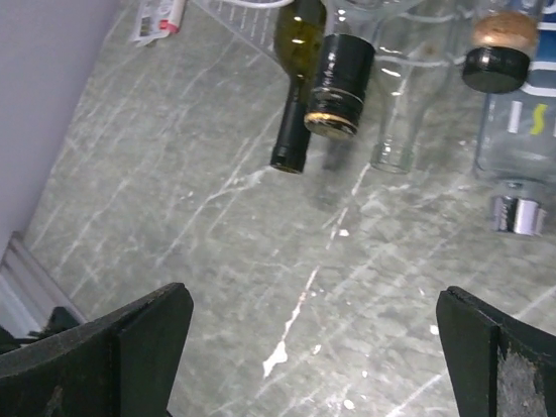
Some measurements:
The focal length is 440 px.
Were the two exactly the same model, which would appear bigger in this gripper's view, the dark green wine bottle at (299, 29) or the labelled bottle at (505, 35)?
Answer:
the labelled bottle
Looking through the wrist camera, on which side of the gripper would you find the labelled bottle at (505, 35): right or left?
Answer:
right
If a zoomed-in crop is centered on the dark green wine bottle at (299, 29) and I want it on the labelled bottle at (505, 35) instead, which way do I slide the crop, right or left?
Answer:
right
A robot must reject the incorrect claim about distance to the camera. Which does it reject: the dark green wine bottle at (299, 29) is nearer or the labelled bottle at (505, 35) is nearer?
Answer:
the dark green wine bottle is nearer
